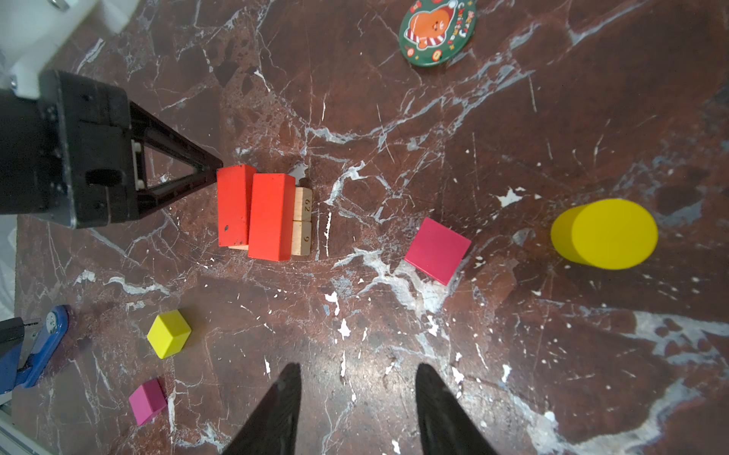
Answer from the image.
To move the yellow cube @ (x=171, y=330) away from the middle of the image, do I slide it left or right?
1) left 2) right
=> 1)
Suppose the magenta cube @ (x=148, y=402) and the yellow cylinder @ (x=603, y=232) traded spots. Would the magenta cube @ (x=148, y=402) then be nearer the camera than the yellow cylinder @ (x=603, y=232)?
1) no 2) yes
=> 2)
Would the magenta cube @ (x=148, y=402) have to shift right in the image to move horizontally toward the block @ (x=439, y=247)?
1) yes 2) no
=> 1)
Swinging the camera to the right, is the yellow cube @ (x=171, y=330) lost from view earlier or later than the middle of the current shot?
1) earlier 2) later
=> 1)
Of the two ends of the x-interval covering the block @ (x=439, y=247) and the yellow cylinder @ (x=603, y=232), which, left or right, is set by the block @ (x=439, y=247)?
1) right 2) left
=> 2)
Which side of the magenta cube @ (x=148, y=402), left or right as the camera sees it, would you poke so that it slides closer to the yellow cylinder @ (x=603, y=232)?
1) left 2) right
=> 1)
